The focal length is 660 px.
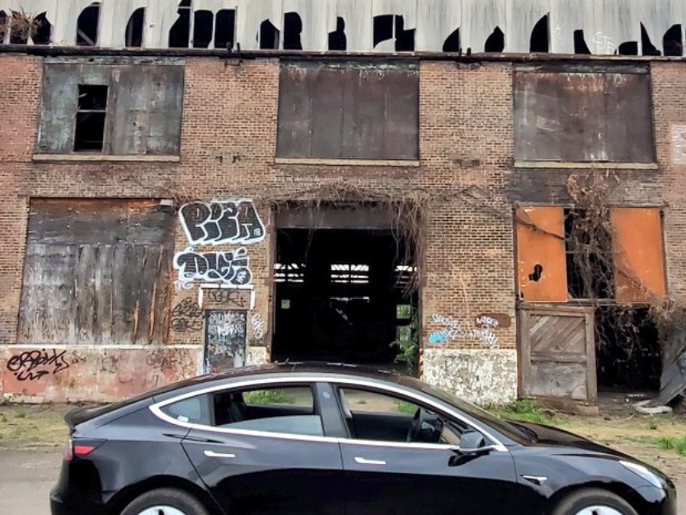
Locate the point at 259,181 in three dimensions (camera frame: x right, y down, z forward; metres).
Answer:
(-1.75, -1.60, 14.02)

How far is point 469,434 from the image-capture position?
4.28 meters

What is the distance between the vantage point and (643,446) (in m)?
9.14

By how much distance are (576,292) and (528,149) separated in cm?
324

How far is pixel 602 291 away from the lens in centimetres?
1368

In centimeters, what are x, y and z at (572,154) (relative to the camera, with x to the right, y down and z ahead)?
(499, -223, 1391)

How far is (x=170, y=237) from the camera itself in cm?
1400

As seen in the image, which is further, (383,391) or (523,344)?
(523,344)

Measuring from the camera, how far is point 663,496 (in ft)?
13.8

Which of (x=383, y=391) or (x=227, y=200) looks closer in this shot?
(x=383, y=391)

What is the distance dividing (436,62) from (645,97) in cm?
467

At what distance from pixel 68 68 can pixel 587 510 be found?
14224 millimetres

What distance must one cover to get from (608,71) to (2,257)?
13.5m

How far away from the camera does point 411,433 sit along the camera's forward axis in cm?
461

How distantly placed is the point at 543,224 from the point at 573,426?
14.6 ft

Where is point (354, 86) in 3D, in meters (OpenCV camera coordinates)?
(0.28, -3.75, 14.35)

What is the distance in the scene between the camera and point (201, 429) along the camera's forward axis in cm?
445

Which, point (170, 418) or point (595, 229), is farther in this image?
point (595, 229)

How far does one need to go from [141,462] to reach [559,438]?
9.40 feet

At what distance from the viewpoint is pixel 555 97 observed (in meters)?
14.1

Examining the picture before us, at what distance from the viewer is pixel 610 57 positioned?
45.9 feet
